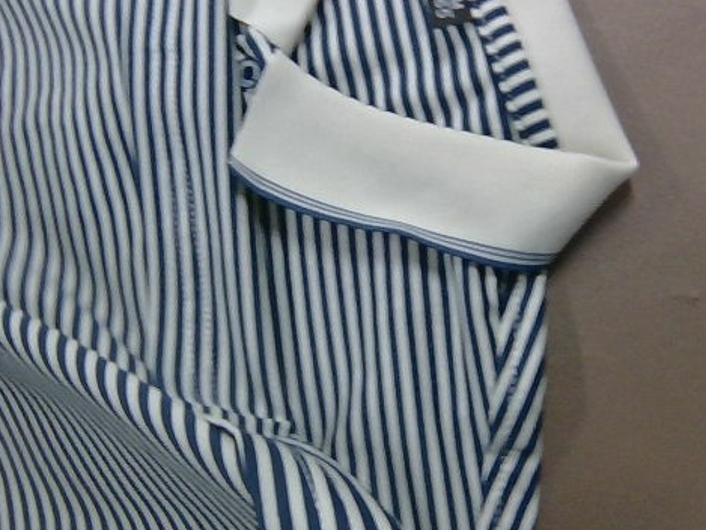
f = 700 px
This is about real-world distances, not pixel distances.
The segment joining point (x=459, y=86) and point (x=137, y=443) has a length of 15 cm.
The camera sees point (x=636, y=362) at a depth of 20 cm.
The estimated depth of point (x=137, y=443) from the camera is 22 cm.
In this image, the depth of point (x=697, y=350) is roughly 19 cm.
